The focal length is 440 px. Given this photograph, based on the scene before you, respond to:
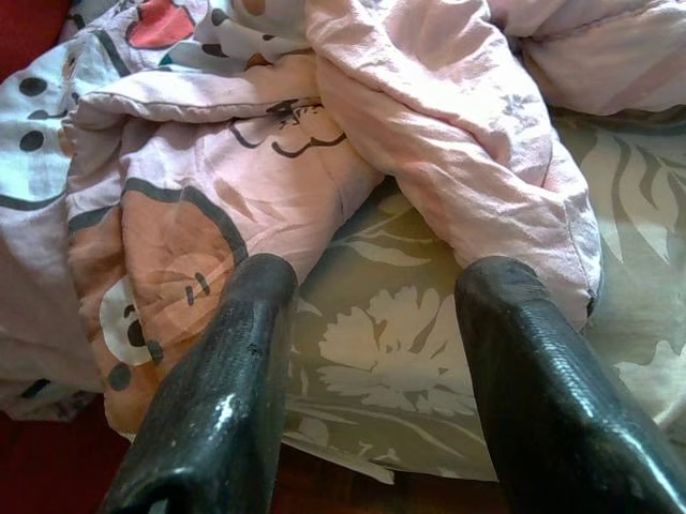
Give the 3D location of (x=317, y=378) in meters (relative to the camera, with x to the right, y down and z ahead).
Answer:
(-0.016, 0.077, 0.275)

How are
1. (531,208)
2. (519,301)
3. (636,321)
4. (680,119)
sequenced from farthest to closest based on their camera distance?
(680,119)
(636,321)
(531,208)
(519,301)

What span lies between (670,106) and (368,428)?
276mm

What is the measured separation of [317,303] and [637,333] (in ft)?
0.55

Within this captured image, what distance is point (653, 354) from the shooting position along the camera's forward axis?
0.20 m

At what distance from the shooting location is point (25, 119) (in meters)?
0.36

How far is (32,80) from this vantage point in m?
0.38

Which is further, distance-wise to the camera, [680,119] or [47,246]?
[47,246]

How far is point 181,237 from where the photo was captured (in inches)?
9.91

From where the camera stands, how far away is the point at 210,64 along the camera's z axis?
1.069 ft

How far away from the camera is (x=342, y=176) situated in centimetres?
24.2

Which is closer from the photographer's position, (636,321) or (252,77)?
(636,321)

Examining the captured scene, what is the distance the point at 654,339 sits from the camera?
205mm

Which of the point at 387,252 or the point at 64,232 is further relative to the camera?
the point at 64,232

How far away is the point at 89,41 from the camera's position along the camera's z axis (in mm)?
387

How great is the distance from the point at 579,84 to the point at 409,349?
0.558 feet

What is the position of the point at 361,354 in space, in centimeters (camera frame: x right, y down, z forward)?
(1.1, 5.7, 25.4)

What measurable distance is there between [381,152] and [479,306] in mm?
139

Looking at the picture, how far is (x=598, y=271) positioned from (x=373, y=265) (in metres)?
0.11

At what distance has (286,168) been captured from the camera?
0.854 ft

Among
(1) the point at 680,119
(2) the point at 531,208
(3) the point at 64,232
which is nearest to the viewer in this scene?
(2) the point at 531,208

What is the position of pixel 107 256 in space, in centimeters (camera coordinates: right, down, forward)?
(-14.4, -0.1, 26.4)

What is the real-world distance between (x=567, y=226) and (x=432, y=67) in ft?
0.33
